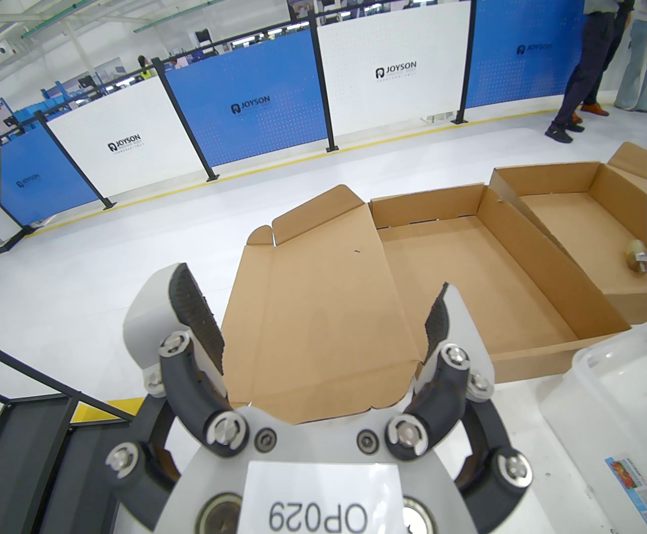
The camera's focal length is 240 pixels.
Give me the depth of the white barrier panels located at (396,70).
7.3 ft
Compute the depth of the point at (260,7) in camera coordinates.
8.7 ft
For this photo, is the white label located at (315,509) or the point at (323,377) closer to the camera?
the white label located at (315,509)
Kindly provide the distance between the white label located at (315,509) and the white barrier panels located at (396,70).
10.0 ft
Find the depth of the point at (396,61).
7.1 ft
